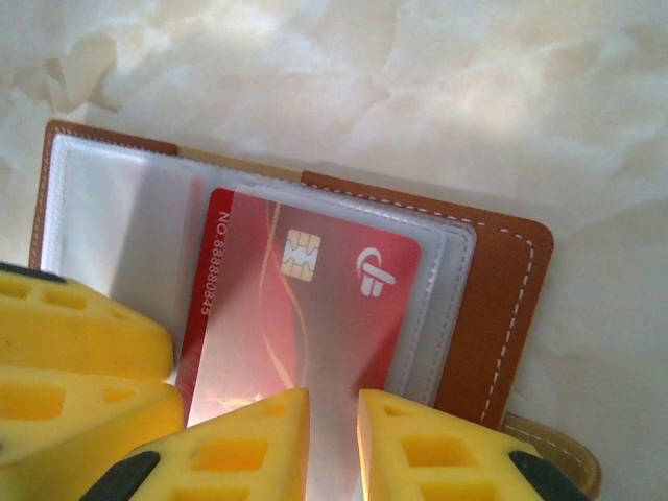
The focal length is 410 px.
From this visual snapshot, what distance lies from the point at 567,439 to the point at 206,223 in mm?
96

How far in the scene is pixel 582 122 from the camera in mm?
80

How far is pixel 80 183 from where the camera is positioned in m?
0.132

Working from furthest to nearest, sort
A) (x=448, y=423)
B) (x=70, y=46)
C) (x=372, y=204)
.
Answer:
(x=70, y=46) > (x=372, y=204) > (x=448, y=423)

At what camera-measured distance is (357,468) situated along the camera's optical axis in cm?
9.6

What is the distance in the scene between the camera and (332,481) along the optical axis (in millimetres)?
98

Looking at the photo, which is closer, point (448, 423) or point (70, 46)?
point (448, 423)

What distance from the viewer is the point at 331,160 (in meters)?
0.104

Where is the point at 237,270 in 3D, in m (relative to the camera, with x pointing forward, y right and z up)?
(0.104, -0.024, -0.004)

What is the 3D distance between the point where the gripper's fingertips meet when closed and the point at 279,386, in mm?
16

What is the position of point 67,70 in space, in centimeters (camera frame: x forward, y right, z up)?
(14.7, -9.7, 6.7)

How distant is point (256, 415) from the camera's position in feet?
0.250

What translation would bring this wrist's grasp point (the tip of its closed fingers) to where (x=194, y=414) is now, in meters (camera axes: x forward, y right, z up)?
(0.017, -0.038, -0.008)

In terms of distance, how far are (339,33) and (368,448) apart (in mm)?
96

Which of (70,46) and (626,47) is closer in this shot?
(626,47)

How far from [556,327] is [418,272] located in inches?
1.18

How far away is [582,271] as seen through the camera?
8.1 cm

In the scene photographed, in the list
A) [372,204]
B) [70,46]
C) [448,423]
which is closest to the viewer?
[448,423]

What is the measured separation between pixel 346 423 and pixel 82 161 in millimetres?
115

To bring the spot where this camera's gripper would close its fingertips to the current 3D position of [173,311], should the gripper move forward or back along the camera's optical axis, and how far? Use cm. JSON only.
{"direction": "forward", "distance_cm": 2.0}

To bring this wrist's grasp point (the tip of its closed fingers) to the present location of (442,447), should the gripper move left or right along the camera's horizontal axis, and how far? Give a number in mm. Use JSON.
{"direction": "right", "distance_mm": 18}

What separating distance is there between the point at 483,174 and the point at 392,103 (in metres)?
0.027

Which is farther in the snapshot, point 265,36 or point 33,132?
point 33,132

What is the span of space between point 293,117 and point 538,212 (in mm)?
64

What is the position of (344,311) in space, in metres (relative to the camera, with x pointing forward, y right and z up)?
(0.094, 0.002, -0.013)

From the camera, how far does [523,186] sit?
85mm

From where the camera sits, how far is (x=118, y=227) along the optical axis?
0.410 feet
